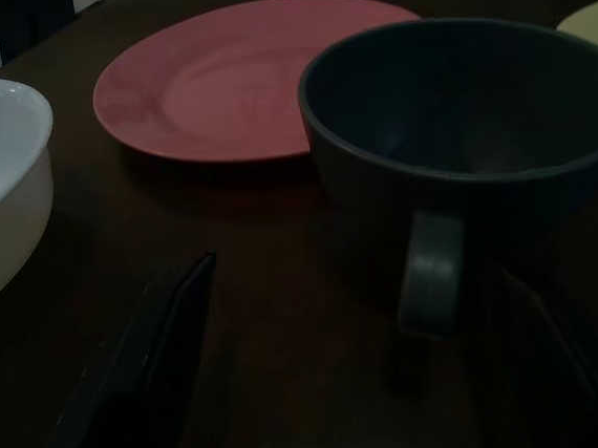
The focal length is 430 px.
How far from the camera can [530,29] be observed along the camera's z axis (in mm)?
140

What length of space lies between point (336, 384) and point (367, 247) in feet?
0.186

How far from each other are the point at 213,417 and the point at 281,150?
10.8 cm

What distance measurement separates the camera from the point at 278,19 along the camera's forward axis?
0.313 m

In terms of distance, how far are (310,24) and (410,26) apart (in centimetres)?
16.8

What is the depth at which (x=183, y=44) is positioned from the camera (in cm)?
30.0

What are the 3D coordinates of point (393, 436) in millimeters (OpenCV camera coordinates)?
(26, 58, 118)

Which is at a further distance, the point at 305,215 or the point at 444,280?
the point at 305,215

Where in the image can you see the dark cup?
[468, 121]

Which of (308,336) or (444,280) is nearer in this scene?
(444,280)

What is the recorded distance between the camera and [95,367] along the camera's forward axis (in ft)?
0.220

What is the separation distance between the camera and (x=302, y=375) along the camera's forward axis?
0.132m

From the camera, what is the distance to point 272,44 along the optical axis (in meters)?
0.302

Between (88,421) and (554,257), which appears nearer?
(88,421)

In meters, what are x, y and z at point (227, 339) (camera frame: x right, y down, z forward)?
(-0.024, 0.039, 0.145)

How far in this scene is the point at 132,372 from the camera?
0.066m

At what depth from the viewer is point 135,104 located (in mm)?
246
